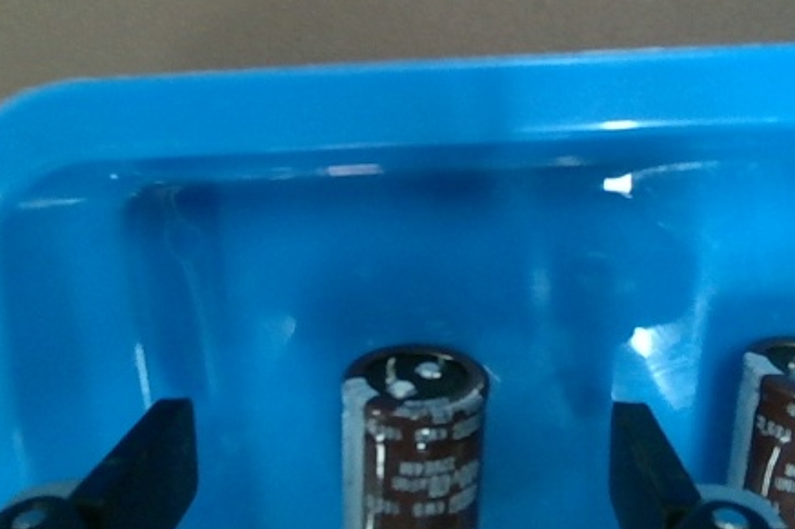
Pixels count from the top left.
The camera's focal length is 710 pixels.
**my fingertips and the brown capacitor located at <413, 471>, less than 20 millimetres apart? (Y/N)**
N

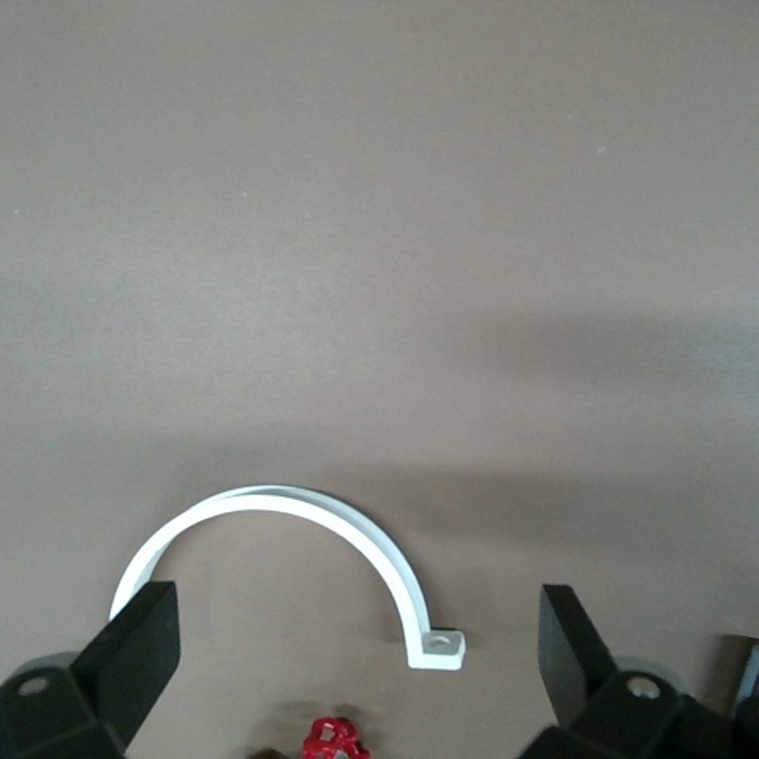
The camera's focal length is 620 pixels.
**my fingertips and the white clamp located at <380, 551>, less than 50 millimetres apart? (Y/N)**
N

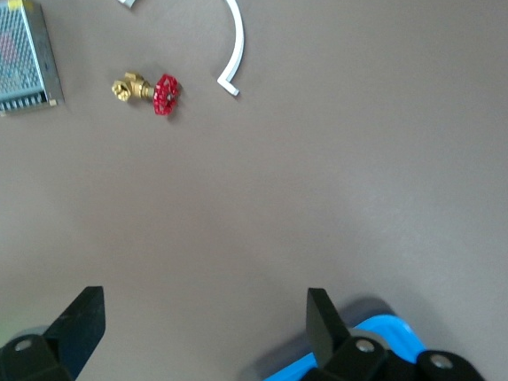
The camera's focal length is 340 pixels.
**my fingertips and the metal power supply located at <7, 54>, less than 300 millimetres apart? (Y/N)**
N

